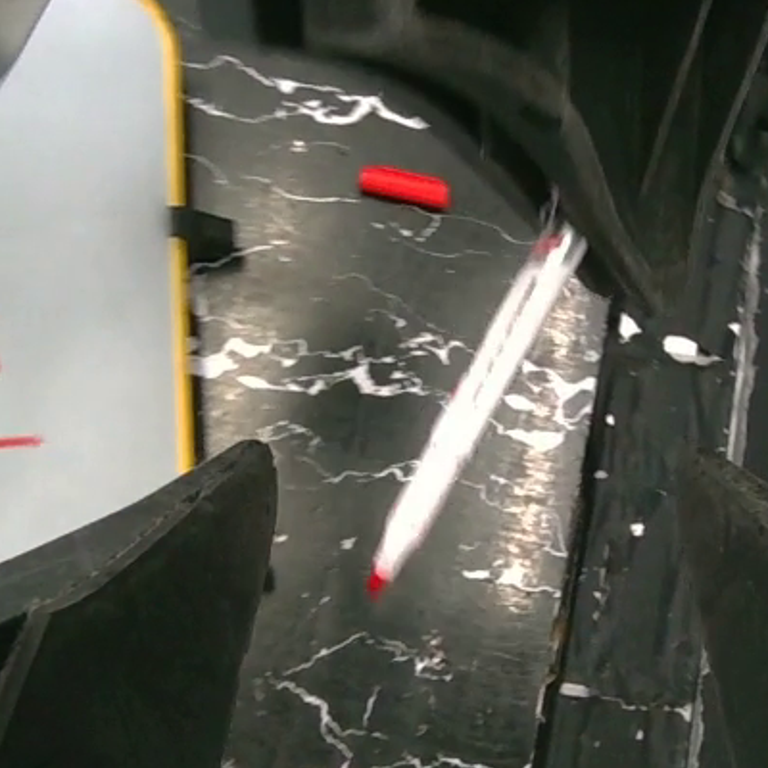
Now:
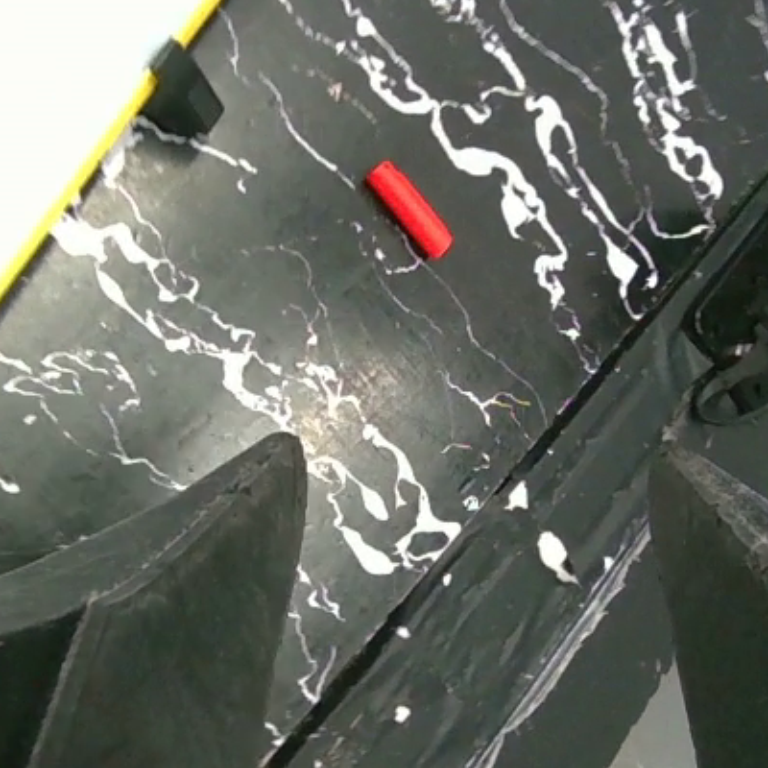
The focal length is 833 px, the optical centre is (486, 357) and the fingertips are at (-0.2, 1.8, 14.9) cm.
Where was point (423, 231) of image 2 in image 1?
[423, 194]
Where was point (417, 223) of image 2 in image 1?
[415, 191]
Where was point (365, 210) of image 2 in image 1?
[375, 210]
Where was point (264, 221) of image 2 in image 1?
[314, 269]
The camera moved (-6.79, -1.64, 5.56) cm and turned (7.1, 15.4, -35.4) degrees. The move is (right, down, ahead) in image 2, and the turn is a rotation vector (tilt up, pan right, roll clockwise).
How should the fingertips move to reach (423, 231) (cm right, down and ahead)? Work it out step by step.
In image 1: (423, 194)
Lens distortion: small
Corrected for the turn = (423, 194) rotated by (-7.1, -15.4, 35.4) degrees = (286, 214)
Disparity in x = 286 - 423 = -137 px
Pixels from centre = 286 - 486 = -200 px
Depth = (focal length · move right - pixels from centre · move ahead) / disparity = (833 · (-6.79) - (-200) · 5.56) / (-137) = (-5656.07 - (-1112)) / (-137) = -4544.07 / (-137) = 33.2 cm
Right of the camera = (x - centre x) · depth / focal length = (423 - 486) · 33.2 / 833 = -2.5 cm
Down from the camera = (y - centre y) · depth / focal length = (231 - 357) · 33.2 / 833 = -5.0 cm
From the fingertips = (right, down, depth) - fingertips = (-2.5, -5.0, 33.2) - (-0.2, 1.8, 14.9) = (-2.3, -6.8, 18.3) cm
Would closing now pinch that exact spot? no
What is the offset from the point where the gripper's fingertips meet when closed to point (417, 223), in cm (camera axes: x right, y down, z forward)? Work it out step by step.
In image 1: (415, 191)
Lens distortion: small
Corrected for the turn = (415, 191) rotated by (-7.1, -15.4, 35.4) degrees = (281, 207)
Disparity in x = 281 - 417 = -136 px
Pixels from centre = 281 - 486 = -205 px
Depth = (focal length · move right - pixels from centre · move ahead) / disparity = (833 · (-6.79) - (-205) · 5.56) / (-136) = (-5656.07 - (-1139.8)) / (-136) = -4516.27 / (-136) = 33.2 cm
Right of the camera = (x - centre x) · depth / focal length = (417 - 486) · 33.2 / 833 = -2.8 cm
Down from the camera = (y - centre y) · depth / focal length = (223 - 357) · 33.2 / 833 = -5.3 cm
From the fingertips = (right, down, depth) - fingertips = (-2.8, -5.3, 33.2) - (-0.2, 1.8, 14.9) = (-2.6, -7.1, 18.3) cm
Would closing now pinch that exact spot? no
